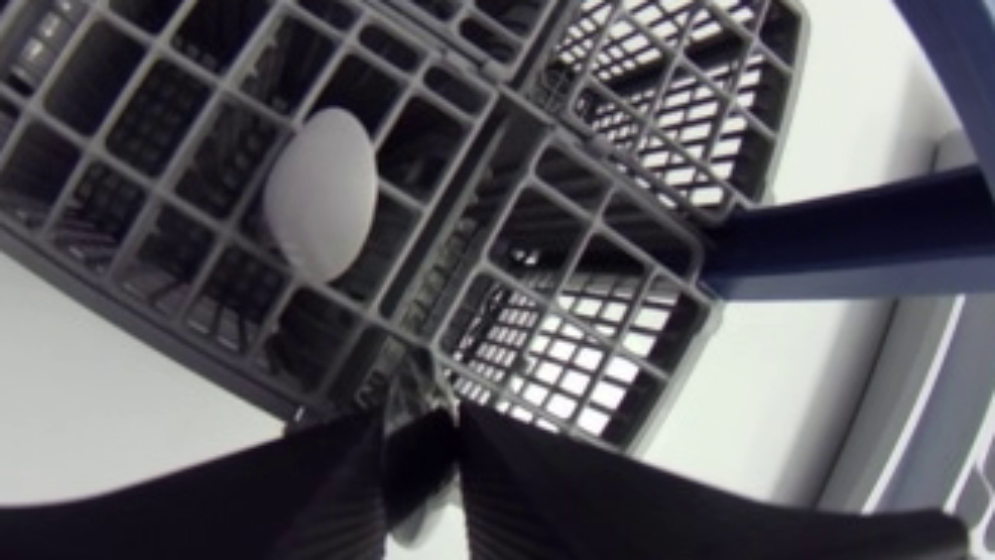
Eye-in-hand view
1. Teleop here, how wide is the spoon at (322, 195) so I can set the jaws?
1.7 cm.
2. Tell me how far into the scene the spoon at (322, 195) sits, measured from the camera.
9.6 cm.
